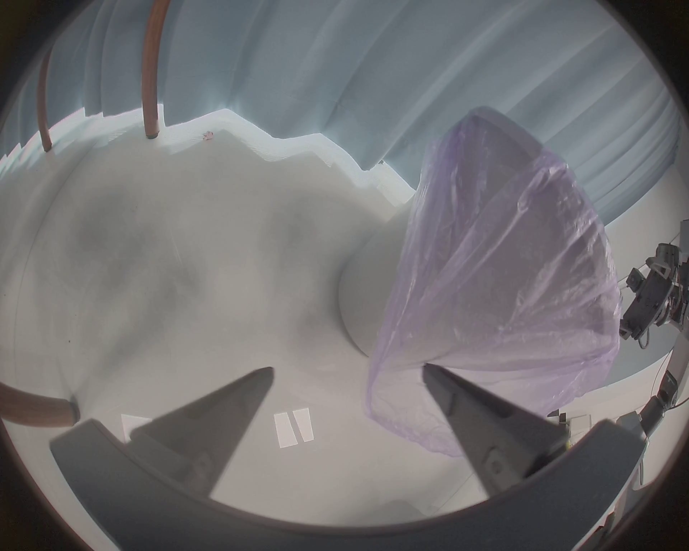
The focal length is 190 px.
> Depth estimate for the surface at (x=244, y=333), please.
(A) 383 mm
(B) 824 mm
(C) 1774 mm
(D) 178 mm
D
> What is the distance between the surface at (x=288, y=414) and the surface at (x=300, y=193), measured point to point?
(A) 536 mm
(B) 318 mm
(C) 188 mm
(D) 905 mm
B
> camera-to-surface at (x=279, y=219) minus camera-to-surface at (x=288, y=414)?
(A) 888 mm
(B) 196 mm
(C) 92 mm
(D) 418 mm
C
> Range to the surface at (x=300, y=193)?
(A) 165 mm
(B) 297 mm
B
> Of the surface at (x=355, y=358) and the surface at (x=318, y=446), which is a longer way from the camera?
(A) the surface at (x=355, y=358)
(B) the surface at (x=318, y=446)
A
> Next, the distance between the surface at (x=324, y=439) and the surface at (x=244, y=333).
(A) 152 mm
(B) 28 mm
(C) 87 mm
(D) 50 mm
A
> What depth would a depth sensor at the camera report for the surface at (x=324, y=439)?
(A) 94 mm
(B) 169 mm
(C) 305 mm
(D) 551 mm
B
